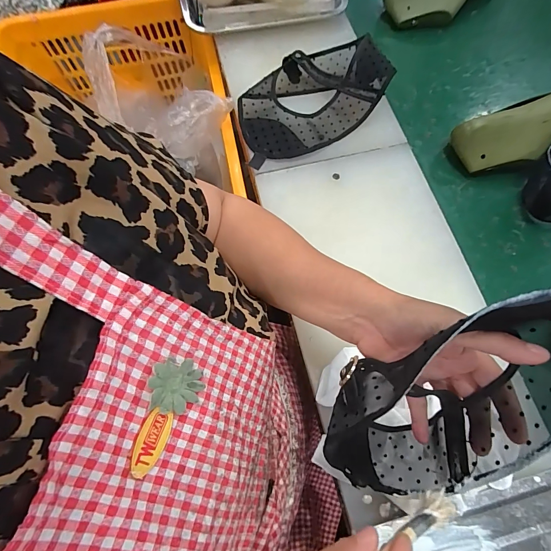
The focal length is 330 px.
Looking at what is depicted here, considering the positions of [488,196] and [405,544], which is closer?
[405,544]

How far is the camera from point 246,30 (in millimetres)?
637

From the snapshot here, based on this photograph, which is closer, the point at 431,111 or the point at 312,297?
the point at 312,297

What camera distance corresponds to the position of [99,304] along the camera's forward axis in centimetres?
19.2

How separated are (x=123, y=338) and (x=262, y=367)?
119 millimetres

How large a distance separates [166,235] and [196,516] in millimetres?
187

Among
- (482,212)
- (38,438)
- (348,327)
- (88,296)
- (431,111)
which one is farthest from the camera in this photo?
(431,111)

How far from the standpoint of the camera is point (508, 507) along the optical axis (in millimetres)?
321

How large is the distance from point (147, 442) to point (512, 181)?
646 millimetres

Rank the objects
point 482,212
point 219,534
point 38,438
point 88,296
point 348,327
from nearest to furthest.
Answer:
1. point 38,438
2. point 88,296
3. point 219,534
4. point 348,327
5. point 482,212

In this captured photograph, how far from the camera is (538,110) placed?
526mm

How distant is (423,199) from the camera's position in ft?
1.575

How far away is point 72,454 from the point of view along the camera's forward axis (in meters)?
0.174

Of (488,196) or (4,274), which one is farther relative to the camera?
(488,196)

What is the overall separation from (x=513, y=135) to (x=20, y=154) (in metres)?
0.637

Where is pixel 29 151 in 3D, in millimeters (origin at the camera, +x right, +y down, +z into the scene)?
(-116, -57, 172)

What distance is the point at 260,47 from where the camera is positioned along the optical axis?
2.094 ft

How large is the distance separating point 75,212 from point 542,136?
2.138 ft

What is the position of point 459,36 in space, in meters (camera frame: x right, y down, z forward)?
(0.383, -0.488, 0.710)

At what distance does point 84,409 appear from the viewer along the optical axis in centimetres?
17.9

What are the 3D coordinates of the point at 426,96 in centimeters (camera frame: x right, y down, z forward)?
(28.9, -33.3, 64.3)

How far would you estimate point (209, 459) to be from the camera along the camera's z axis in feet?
0.730

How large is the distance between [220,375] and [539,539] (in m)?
0.383
